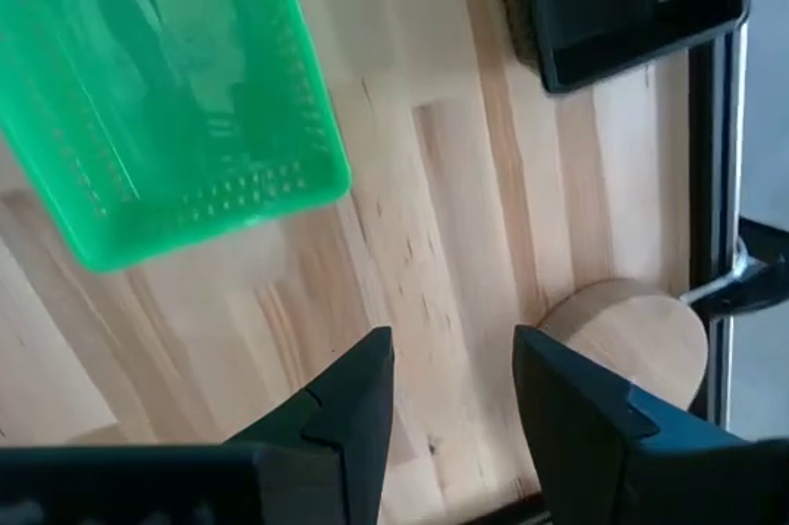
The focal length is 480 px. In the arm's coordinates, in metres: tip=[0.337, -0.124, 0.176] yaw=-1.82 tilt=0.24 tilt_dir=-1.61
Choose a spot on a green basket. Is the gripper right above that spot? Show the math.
Green basket: at (156, 96)
Spot straight below the gripper: (358, 203)
Gap right in the image ≈ -0.099 m
Gap up in the image ≈ 0.058 m
Image right, in the arm's axes = (cos(yaw), sin(yaw)) = (cos(-1.82), sin(-1.82)) = (-0.247, -0.969)
Image up, in the arm's axes = (-sin(yaw), cos(yaw)) = (0.969, -0.247)
Move = gap right * image right + gap up * image up = -0.099 * (-0.247, -0.969) + 0.058 * (0.969, -0.247) = (0.081, 0.082) m
New position = tip + move = (0.337, -0.124) + (0.081, 0.082) = (0.418, -0.042) m
Distance to move = sqrt(0.081^2 + 0.082^2) = 0.115 m
Lined up (within 0.02 m)? 0.115 >= 0.02, so no
